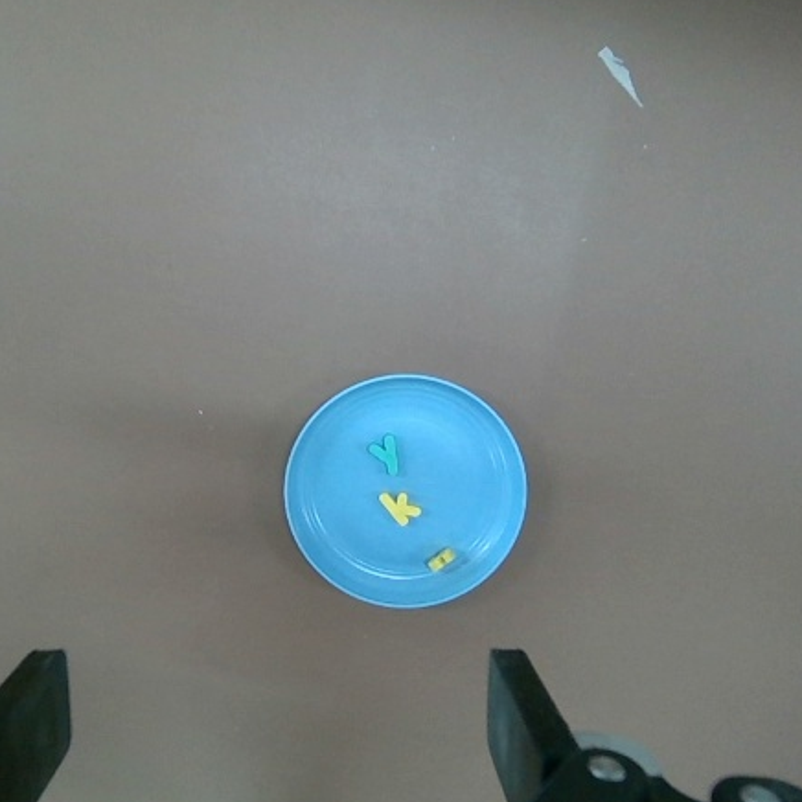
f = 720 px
For a two-finger grasp, how wide is the blue plate seen at (x=403, y=469) in centimetres? 19.6 cm
What is the distance between the camera and the blue plate seen at (x=403, y=469) in centimetres? 60.0 cm
